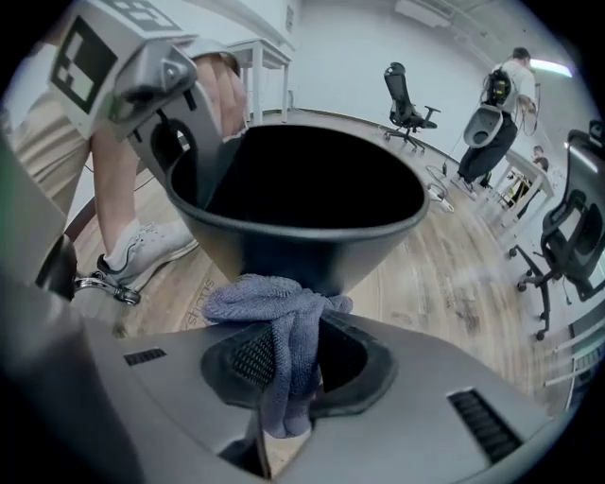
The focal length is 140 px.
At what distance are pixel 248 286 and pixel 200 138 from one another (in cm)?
11.3

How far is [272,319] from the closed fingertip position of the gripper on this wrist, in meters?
0.03

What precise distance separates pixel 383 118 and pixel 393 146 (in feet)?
6.62

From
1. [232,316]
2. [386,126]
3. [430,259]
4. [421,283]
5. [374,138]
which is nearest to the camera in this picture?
[232,316]

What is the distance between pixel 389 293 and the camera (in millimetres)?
289

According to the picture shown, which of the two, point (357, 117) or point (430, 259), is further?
point (357, 117)

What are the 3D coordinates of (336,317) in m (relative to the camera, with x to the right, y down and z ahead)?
(0.023, 0.051, 0.087)

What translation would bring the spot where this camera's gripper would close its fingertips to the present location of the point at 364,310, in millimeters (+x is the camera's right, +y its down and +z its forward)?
(138, 92, 157)

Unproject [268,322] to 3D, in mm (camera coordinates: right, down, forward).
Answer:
(-20, 52, 81)

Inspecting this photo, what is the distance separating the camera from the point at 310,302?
0.09m

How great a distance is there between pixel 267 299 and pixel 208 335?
0.04m

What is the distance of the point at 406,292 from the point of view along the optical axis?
29.0cm

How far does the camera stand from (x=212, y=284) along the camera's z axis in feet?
0.90

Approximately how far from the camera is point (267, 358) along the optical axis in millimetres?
70

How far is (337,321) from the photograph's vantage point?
0.264 ft

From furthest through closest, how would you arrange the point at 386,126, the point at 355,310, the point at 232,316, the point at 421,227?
the point at 386,126 → the point at 421,227 → the point at 355,310 → the point at 232,316

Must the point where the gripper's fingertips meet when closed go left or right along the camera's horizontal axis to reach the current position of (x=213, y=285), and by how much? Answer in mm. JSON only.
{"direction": "left", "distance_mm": 181}

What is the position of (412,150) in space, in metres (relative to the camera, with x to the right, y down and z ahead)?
(1.498, -1.196, 1.442)

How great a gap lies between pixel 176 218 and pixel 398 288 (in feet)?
2.20

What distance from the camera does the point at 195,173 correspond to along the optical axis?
101 millimetres

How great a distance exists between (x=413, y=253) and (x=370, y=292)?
0.719 feet

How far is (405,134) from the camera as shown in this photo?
1516 mm

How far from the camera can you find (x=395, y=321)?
248 millimetres

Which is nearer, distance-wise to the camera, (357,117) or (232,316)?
(232,316)

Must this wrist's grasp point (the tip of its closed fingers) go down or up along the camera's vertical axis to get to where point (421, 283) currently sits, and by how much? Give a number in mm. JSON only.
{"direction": "down", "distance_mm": 62}

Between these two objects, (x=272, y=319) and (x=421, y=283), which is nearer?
(x=272, y=319)

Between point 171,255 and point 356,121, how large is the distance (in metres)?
3.69
